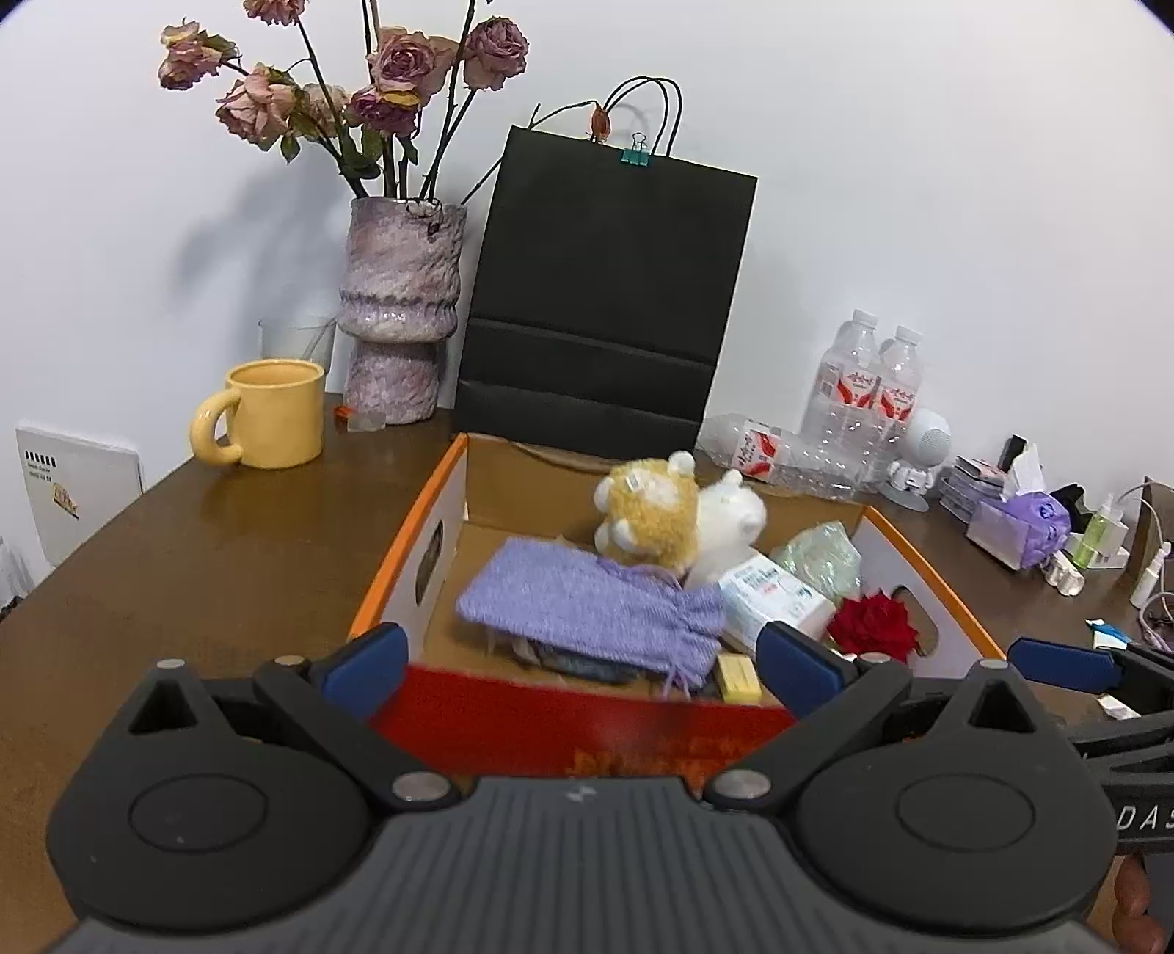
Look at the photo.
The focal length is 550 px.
Which direction word would guide someone correctly about where the purple knitted pouch is relative to the yellow mug, right or left?

right

In a selfie-style mirrored version of this photo, is the yellow mug on the left side?

no

Poking the cardboard box at x=408, y=547 so it moves away from the image's vertical centre line: left or right side?

right

